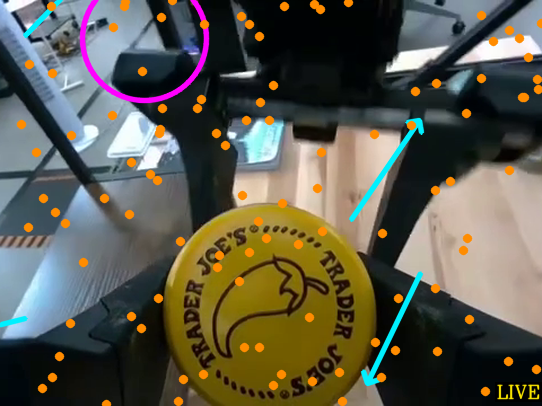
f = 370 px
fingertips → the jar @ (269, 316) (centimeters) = 3.0
